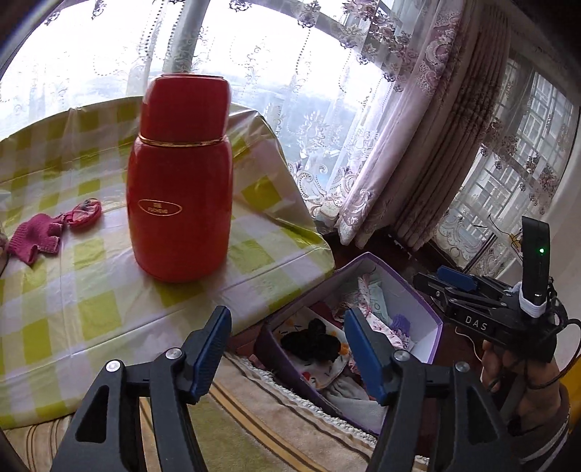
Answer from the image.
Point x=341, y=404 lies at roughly twenty-six centimetres from the camera.
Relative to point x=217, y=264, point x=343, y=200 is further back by one hundred three centimetres.
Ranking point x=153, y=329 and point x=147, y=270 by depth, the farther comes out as point x=147, y=270.
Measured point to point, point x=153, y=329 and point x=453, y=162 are one hundred seventy-four centimetres apart.
